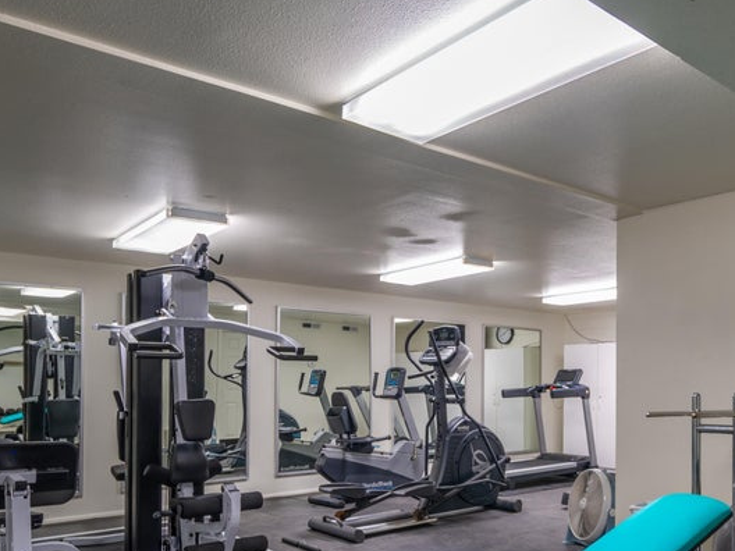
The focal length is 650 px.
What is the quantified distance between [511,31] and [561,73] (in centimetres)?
26

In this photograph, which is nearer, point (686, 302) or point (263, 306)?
point (686, 302)

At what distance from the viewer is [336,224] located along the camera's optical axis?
4382 mm

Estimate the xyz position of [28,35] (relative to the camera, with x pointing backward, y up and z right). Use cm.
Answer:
(-210, 67, -95)

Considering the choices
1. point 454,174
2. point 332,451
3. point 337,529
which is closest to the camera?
point 454,174

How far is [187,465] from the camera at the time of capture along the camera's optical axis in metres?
3.96

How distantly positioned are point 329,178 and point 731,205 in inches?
84.7

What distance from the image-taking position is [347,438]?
631cm

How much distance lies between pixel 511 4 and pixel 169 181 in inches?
87.8

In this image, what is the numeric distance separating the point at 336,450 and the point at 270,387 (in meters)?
0.95

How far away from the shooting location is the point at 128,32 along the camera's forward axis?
6.86 feet

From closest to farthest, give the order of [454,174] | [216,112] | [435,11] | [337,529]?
[435,11] → [216,112] → [454,174] → [337,529]

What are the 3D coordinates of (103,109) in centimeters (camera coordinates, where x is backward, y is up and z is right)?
(-264, 60, -95)

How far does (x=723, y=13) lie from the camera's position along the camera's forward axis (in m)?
1.55

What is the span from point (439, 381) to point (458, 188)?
7.88ft

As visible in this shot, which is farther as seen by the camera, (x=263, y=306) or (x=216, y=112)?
(x=263, y=306)

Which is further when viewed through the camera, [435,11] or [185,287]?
[185,287]

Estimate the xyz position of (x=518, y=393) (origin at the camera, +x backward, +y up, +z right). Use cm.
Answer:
(-655, -123, 158)

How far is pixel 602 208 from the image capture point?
3.71 metres

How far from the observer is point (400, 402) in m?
6.13

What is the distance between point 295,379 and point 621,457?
15.2ft

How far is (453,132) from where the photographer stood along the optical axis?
2.70 m

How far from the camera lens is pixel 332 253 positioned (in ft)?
17.7
